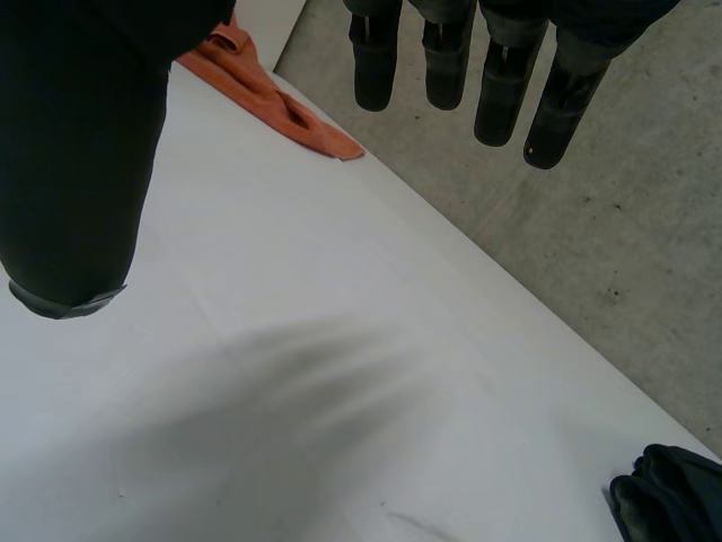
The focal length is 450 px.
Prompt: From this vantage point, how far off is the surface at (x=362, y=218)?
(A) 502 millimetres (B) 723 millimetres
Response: (A) 502 millimetres

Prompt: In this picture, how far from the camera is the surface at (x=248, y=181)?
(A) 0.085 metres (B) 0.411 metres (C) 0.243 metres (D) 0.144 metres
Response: (B) 0.411 metres

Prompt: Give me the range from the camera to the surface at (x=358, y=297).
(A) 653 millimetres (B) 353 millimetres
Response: (B) 353 millimetres

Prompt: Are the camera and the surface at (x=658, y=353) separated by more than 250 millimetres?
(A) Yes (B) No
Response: (A) Yes

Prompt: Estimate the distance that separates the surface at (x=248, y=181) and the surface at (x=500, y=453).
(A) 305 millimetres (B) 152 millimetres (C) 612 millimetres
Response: (A) 305 millimetres

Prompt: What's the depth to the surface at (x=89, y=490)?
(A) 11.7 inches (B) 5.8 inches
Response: (B) 5.8 inches

